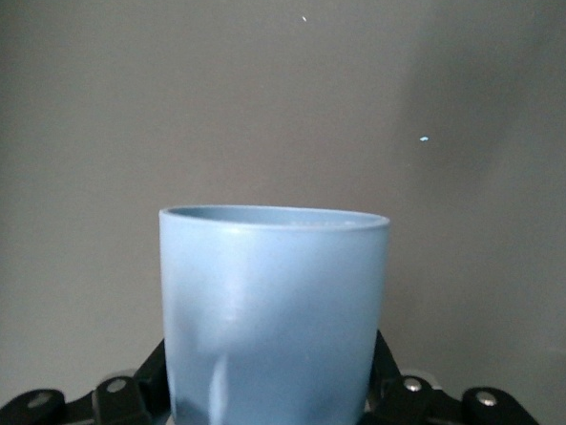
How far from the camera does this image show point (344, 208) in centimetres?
38.6

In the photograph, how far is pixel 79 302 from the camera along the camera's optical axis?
47.1 cm

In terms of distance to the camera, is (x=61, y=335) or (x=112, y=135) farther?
(x=61, y=335)

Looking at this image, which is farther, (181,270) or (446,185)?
(446,185)

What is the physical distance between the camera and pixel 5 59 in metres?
0.409

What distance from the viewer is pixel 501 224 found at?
36.4cm

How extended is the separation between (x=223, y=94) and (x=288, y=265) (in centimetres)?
31.9

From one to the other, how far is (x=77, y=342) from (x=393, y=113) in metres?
0.481

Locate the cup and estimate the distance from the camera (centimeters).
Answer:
(275,304), 10.0 centimeters

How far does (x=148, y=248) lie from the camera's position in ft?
1.432

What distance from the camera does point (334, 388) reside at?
0.111 meters

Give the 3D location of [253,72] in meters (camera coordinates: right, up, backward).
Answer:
(-0.029, 0.139, -0.369)

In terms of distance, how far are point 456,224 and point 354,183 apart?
0.112m

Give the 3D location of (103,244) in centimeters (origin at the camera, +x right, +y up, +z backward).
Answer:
(-21.5, -3.8, -44.5)

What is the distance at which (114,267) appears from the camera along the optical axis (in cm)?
45.0

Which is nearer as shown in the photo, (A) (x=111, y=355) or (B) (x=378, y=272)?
(B) (x=378, y=272)

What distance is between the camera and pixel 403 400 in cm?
10.2

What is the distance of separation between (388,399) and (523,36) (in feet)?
1.166
